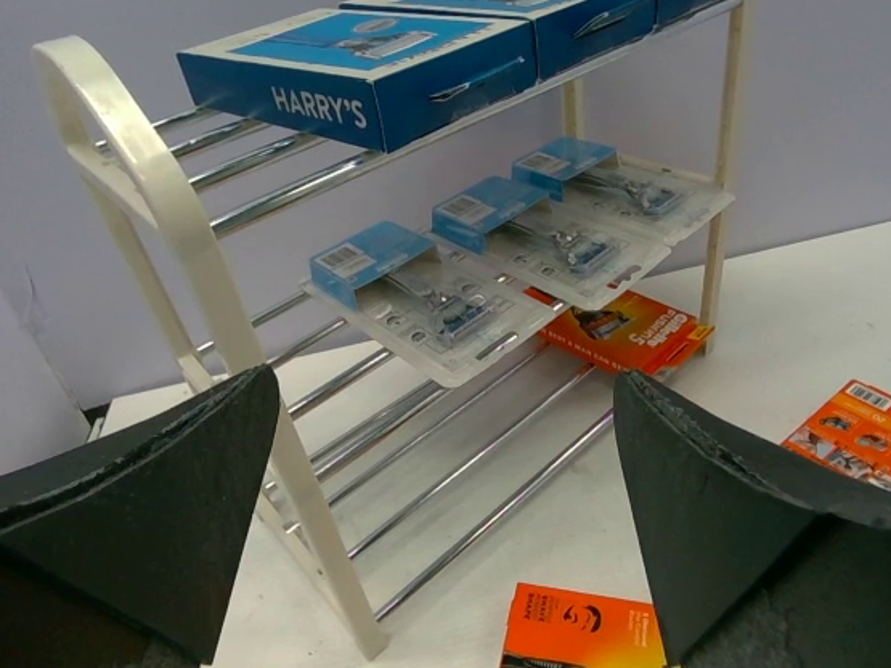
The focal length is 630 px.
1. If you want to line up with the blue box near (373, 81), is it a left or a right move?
Left for the blue box near (373, 81).
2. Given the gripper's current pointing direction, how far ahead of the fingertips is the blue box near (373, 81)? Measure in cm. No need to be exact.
Roughly 16 cm ahead of the tips.
